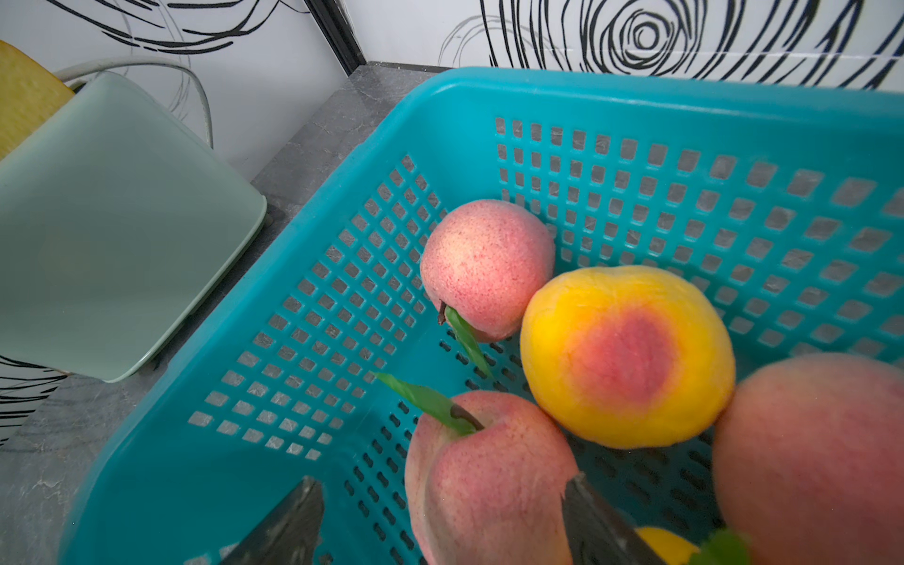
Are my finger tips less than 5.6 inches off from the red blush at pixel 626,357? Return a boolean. True
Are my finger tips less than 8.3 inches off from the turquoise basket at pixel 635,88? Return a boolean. True
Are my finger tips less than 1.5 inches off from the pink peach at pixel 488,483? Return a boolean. True
